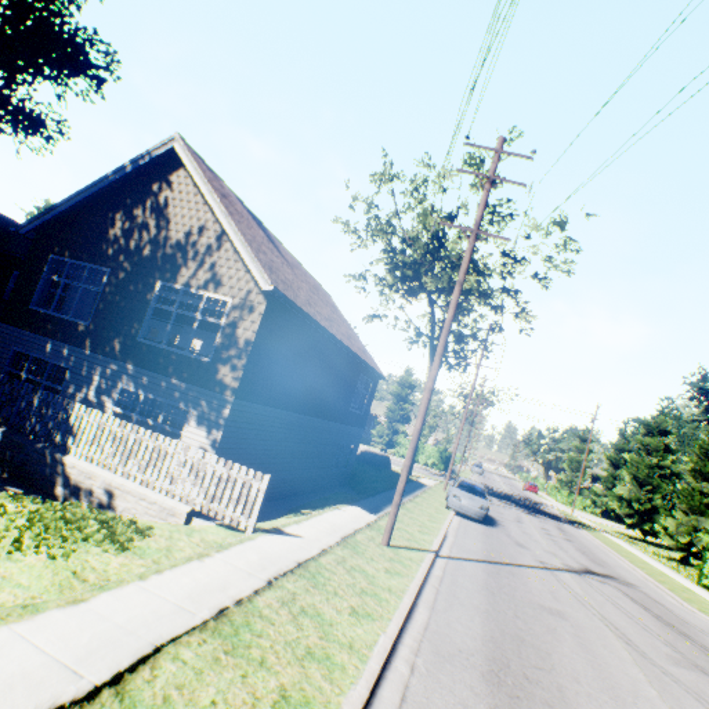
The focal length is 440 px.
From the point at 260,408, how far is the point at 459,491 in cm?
1196

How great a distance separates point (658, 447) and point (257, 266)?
4219 centimetres

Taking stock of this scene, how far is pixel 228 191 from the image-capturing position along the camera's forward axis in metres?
17.4

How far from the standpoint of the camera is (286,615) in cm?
616

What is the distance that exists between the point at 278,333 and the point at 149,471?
5.80m

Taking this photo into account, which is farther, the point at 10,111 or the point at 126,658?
the point at 10,111

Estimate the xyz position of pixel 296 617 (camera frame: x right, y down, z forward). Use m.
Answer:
(-0.82, 3.72, 6.21)

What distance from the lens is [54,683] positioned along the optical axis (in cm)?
378

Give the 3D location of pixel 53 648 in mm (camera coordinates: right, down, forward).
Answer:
(-2859, 2794, 4178)

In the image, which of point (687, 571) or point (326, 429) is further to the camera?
point (687, 571)

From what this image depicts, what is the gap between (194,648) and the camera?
4807 mm

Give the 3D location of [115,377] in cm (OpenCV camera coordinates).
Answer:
(-764, 76, 1420)

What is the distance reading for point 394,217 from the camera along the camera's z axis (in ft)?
107

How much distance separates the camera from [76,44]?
80.5 feet

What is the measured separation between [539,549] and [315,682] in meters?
16.8

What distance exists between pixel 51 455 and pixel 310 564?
731 cm

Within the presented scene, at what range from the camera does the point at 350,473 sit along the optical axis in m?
26.7

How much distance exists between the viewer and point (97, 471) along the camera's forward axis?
10.6 metres

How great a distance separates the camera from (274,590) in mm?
6821

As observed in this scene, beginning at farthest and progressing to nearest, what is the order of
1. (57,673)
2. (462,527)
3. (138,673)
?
(462,527) > (138,673) > (57,673)

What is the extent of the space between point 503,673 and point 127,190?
17450mm

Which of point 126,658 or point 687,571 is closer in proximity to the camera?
point 126,658

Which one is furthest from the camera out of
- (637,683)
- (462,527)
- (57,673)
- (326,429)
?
(326,429)
